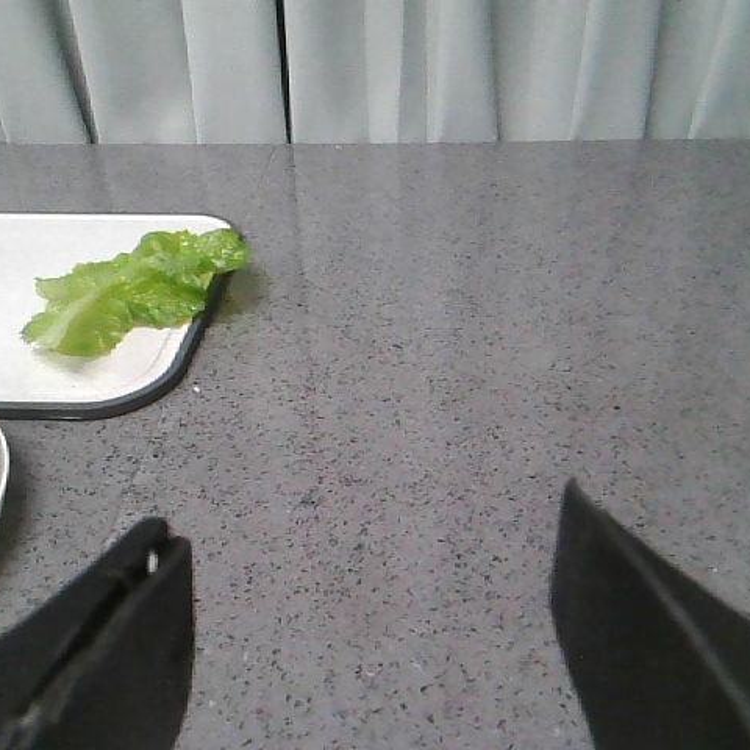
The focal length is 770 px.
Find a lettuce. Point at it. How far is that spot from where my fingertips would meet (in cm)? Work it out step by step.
Where the fingertips would meet: at (372, 568), depth ≈ 11.7 cm
Lettuce: at (155, 285), depth ≈ 47.6 cm
Ahead = object depth − fingertip depth = 47.6 − 11.7 = 35.9 cm
Right of the fingertips ≈ -12.5 cm
Down from the fingertips ≈ -7.6 cm
Total distance = √(ahead² + right² + down²) = √(35.9² + (-12.5)² + (-7.6)²) = 38.8 cm
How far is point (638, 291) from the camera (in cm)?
49.8
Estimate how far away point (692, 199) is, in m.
0.618
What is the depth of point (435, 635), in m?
0.289
